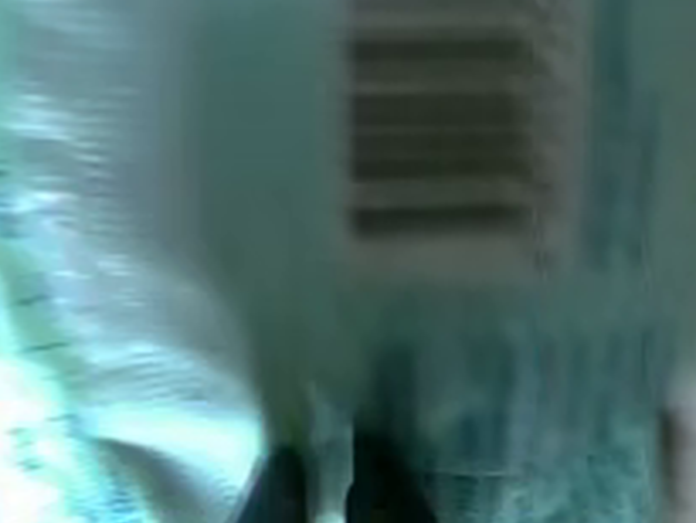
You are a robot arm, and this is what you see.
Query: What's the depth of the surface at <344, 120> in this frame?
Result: 8.7 cm
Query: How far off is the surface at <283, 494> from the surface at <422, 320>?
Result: 1.8 cm
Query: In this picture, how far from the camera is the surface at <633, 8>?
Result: 8.4 cm
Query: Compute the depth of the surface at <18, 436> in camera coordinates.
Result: 10.7 cm
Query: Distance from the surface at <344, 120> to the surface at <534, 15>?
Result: 1.7 cm
